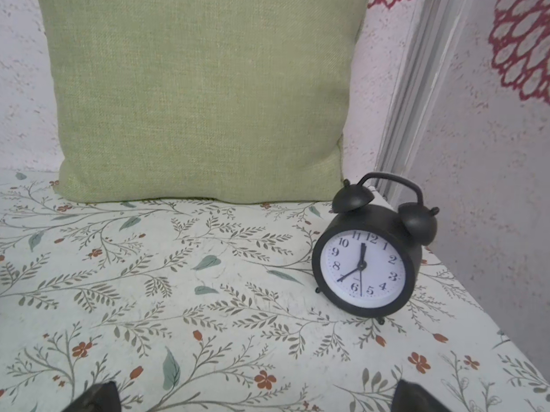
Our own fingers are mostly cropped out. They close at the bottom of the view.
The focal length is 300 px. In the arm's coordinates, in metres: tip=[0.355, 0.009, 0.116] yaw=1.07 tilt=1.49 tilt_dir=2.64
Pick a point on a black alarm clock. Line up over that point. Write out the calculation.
Black alarm clock: at (362, 267)
Spot straight below the gripper: below the picture
Error right in the picture ≈ 0.095 m
Error up in the picture ≈ 0.150 m
Picture right, in the arm's axes = (cos(yaw), sin(yaw)) = (cos(1.07), sin(1.07)) = (0.480, 0.877)
Picture up, in the arm's axes = (-sin(yaw), cos(yaw)) = (-0.877, 0.480)
Move = error right * picture right + error up * picture up = 0.095 * (0.480, 0.877) + 0.150 * (-0.877, 0.480) = (-0.086, 0.155) m
Target = tip + move = (0.355, 0.009) + (-0.086, 0.155) = (0.269, 0.164) m
Length of the move = sqrt((-0.086)^2 + 0.155^2) = 0.177 m
Lined up before the move (within 0.02 m)? 0.177 >= 0.02, so no
